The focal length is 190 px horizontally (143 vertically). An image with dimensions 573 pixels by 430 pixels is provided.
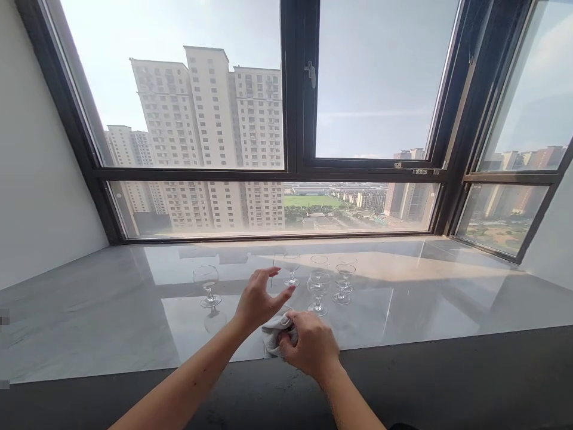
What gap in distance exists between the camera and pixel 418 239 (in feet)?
3.409

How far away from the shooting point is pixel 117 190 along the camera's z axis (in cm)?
99.6

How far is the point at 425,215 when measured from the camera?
3.594 feet

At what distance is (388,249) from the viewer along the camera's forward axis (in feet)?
3.132

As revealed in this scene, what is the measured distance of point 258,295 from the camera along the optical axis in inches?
13.93

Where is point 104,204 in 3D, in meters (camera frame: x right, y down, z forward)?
(-0.856, -0.068, 0.974)

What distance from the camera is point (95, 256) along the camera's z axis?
93.0cm

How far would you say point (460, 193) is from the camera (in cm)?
91.1

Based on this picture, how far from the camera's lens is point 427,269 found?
658 millimetres

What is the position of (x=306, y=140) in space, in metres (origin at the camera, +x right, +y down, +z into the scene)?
(0.096, -0.453, 0.847)

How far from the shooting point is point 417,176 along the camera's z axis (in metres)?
0.938

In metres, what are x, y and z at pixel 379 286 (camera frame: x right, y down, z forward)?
(0.299, 0.305, 0.564)
